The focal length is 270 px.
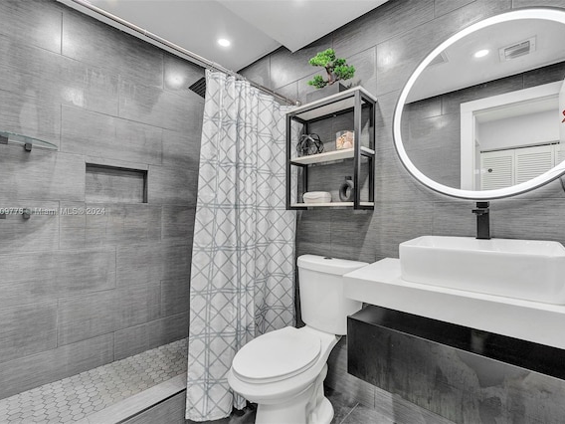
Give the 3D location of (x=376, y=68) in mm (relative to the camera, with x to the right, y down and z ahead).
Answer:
(571, -867, 1602)

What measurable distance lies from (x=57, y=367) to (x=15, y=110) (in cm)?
151

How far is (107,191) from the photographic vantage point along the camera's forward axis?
1.98 meters

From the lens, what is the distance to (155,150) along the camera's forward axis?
2158 millimetres

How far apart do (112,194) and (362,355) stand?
192 centimetres

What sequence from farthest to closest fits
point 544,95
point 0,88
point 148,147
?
point 148,147 → point 0,88 → point 544,95

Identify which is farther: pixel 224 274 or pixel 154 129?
pixel 154 129

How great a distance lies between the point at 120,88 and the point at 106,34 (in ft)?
1.16

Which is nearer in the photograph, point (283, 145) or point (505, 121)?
point (505, 121)

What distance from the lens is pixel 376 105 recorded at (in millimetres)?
1603

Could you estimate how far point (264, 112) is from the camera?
1844mm

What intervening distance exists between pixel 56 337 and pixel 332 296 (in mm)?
1688

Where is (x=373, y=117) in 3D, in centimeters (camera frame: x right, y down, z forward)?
(55, -56, 159)

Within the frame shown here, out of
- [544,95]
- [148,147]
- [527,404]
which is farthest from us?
[148,147]

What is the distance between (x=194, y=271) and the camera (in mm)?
1529

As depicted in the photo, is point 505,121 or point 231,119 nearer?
point 505,121

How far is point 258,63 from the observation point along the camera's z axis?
7.67ft

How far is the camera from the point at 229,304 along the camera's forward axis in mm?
1593

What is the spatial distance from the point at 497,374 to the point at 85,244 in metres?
2.21

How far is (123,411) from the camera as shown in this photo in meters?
1.42

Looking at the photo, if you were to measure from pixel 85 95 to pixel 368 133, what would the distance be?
6.05 ft

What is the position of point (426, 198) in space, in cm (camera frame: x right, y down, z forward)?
(76, -7, 139)

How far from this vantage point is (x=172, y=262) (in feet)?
7.32
